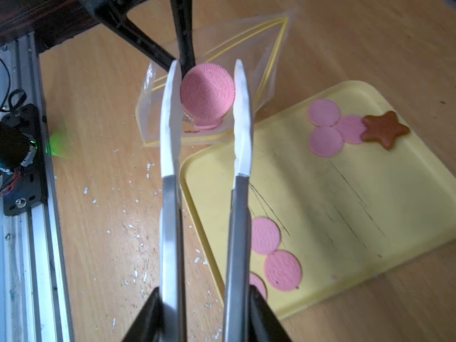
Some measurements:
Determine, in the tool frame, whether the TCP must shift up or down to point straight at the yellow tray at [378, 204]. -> Shift down.
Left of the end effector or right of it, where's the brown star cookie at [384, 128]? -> Right, I think.
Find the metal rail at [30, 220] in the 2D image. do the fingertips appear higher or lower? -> The fingertips are lower in the 2D image.
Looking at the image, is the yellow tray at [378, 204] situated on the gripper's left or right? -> I'm going with right.
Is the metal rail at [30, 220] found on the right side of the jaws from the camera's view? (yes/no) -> no
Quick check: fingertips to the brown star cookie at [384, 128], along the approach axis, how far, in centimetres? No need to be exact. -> 21 centimetres from the fingertips.
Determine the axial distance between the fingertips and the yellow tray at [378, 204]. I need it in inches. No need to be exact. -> The yellow tray at [378, 204]: 6 inches.
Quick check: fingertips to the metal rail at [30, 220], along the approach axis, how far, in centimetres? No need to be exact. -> About 20 centimetres, forward only.
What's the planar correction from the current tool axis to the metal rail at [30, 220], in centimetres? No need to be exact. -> Go 28 centimetres left and 11 centimetres down.
